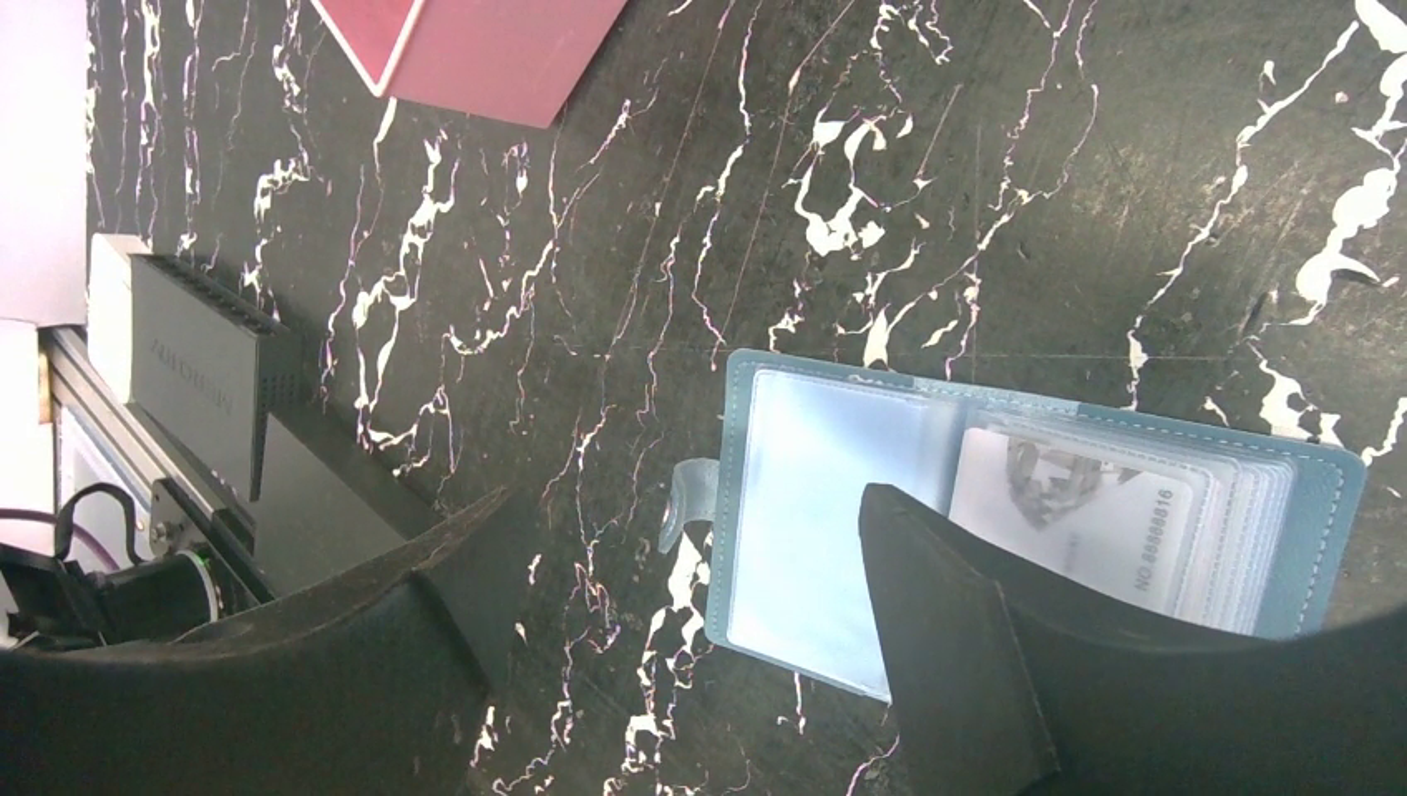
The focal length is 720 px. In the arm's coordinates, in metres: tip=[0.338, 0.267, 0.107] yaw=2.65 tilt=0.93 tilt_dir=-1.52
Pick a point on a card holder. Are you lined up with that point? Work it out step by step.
Card holder: at (833, 427)
Spot straight below the gripper: (843, 443)
Error right in the image ≈ -0.004 m
Error up in the image ≈ 0.005 m
Image right, in the arm's axes = (cos(yaw), sin(yaw)) = (cos(2.65), sin(2.65)) = (-0.882, 0.472)
Image up, in the arm's axes = (-sin(yaw), cos(yaw)) = (-0.472, -0.882)
Move = error right * image right + error up * image up = -0.004 * (-0.882, 0.472) + 0.005 * (-0.472, -0.882) = (0.001, -0.006) m
New position = tip + move = (0.338, 0.267) + (0.001, -0.006) = (0.339, 0.261) m
Distance to move = sqrt(0.001^2 + (-0.006)^2) = 0.006 m
Lined up (within 0.02 m)? 0.006 < 0.02, so yes
